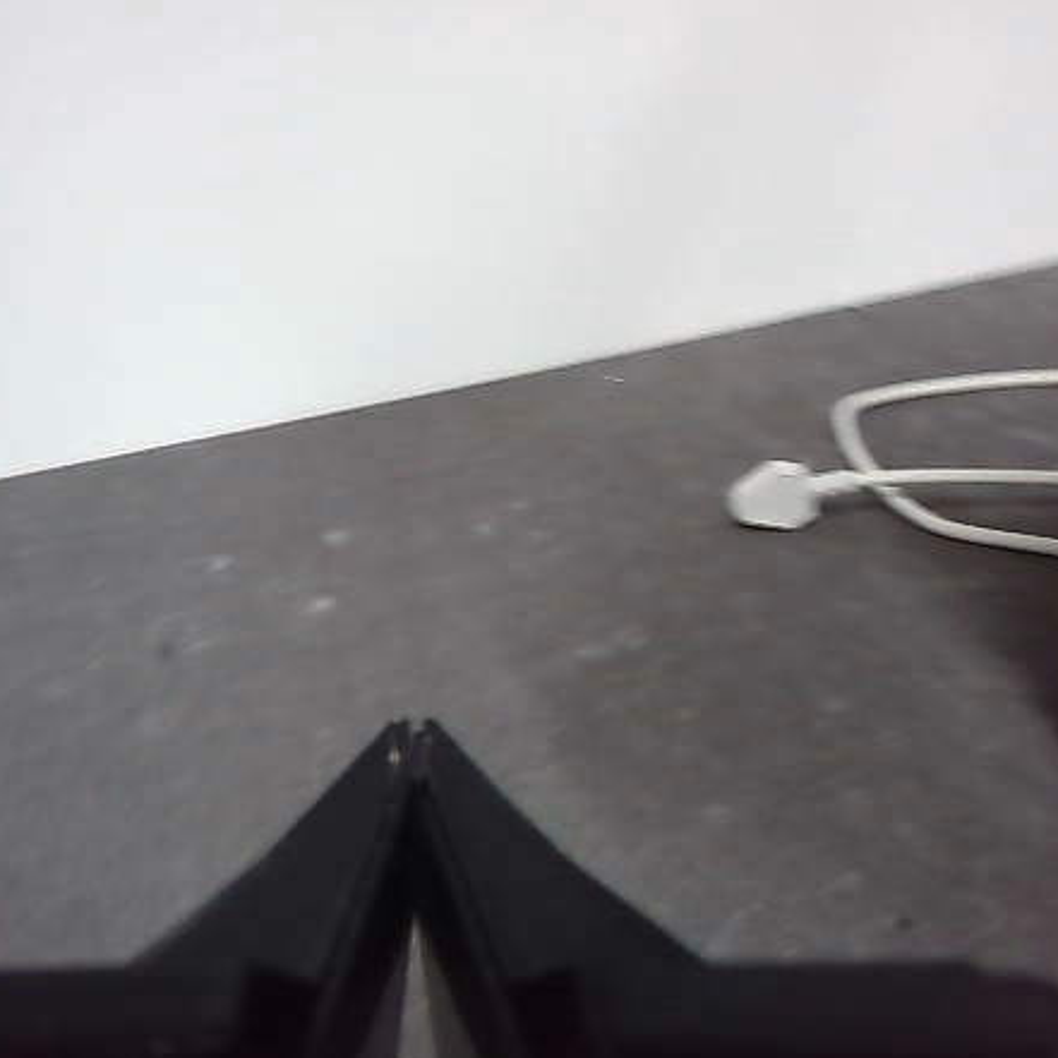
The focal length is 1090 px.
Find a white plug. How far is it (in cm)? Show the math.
Pixel: (773, 497)
Edge pixels: (728, 495), (819, 495)
Size in the image = 819 - 728 = 91 px
Actual size: about 4.2 cm
Distance from the camera = focal length * actual size / size in the image = 1090 * 4.2 / 91 = 50.3 cm
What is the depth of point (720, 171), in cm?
74.8
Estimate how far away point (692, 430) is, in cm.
64.9
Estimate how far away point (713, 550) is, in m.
0.521
